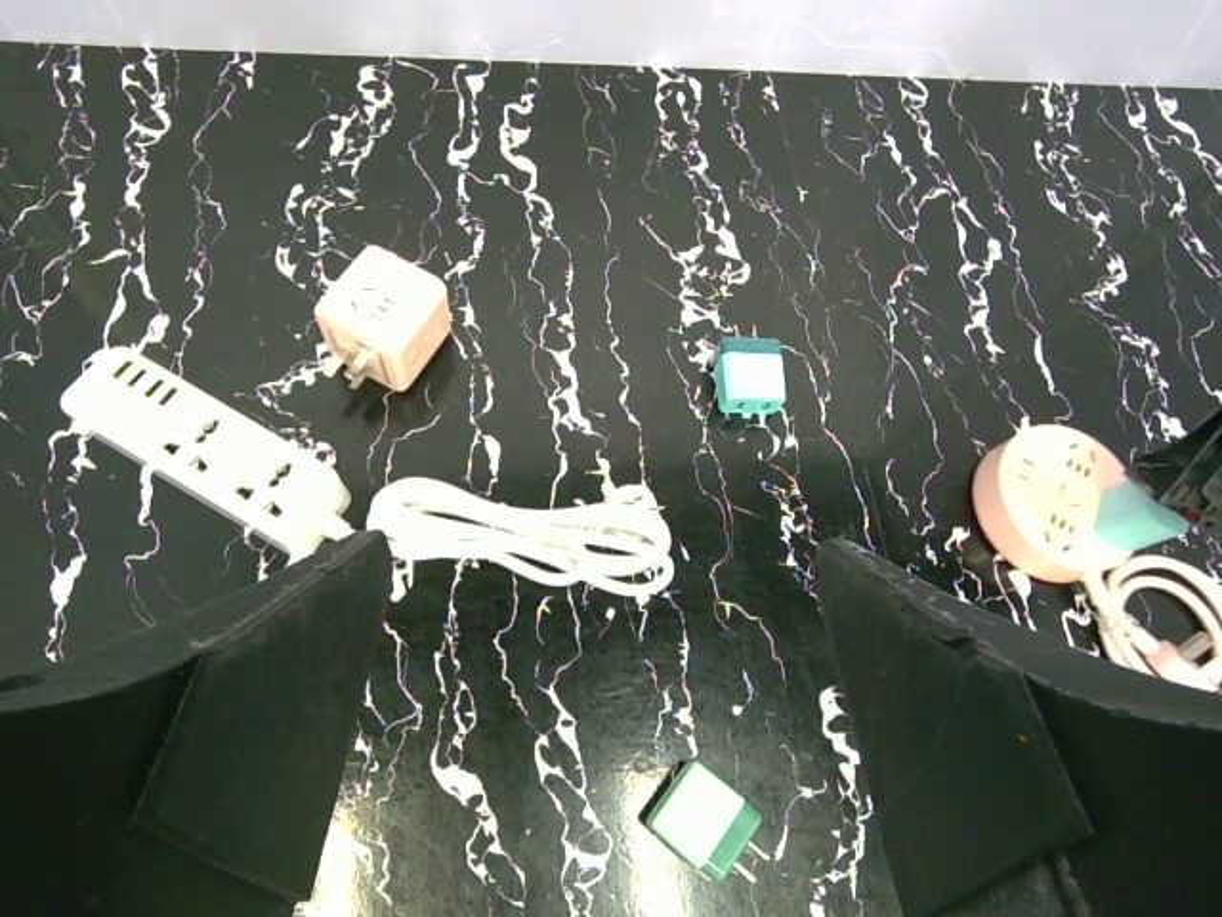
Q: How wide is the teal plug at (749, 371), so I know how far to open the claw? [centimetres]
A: 4.5 centimetres or so.
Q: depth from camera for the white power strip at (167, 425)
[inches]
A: 16.0 inches or so.
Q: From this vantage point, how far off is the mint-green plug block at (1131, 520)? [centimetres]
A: Close to 44.0 centimetres.
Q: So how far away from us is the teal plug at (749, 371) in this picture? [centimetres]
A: It's 48.0 centimetres away.
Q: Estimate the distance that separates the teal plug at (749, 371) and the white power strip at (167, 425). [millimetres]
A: They're about 343 millimetres apart.
